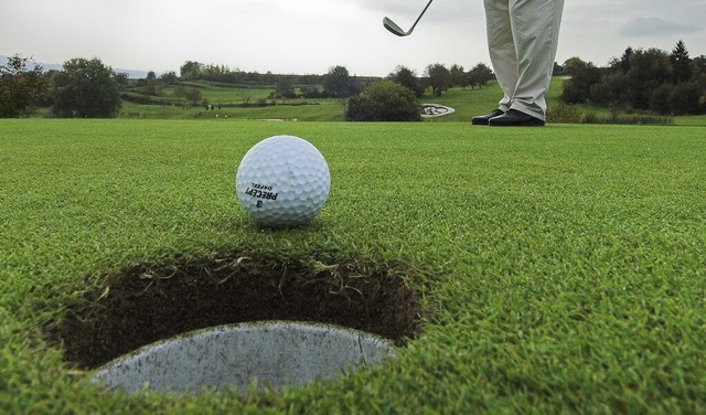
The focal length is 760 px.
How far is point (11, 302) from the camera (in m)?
0.221
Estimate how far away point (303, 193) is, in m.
0.287
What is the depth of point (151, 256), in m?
0.257
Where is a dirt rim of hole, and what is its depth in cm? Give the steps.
Position in the image: (232, 301)
Edge pixels: (46, 328), (417, 291)
Apparent size = sqrt((417 - 46)**2 + (328 - 291)**2) = 373 px
Physical size ~ 12.4 cm
Depth = focal length * physical size / apparent size = 760 * 12.4 / 373 = 25.3 cm
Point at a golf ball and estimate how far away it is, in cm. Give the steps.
Position in the image: (282, 181)
Edge pixels: (238, 197), (328, 166)
Apparent size = sqrt((328 - 238)**2 + (197 - 166)**2) = 95 px
Physical size ~ 3.6 cm
Depth = focal length * physical size / apparent size = 760 * 3.6 / 95 = 28.8 cm
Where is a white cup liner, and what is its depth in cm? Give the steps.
Position in the image: (245, 357)
Edge pixels: (95, 372), (391, 343)
Apparent size = sqrt((391 - 95)**2 + (372 - 343)**2) = 297 px
Physical size ~ 9.7 cm
Depth = focal length * physical size / apparent size = 760 * 9.7 / 297 = 24.8 cm
